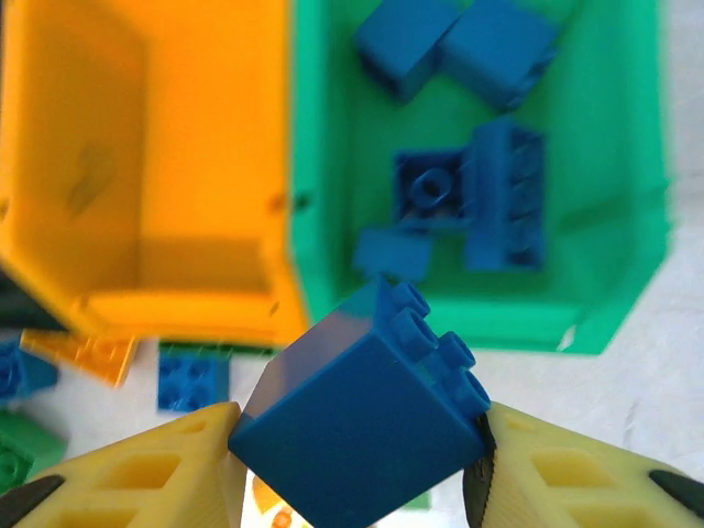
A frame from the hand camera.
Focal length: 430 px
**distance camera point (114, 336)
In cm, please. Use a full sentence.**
From the viewpoint of this photo, point (114, 336) is 21.2 centimetres away.

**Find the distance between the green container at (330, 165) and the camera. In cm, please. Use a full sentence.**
The estimated depth of the green container at (330, 165) from the camera is 16.5 centimetres.

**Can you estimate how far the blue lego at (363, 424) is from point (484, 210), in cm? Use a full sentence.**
The distance separating point (484, 210) and the blue lego at (363, 424) is roughly 12.5 centimetres.

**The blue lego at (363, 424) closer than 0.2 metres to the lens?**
Yes

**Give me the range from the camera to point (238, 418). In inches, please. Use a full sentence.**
The camera sees point (238, 418) at a depth of 3.4 inches.

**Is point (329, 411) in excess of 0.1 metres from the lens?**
No

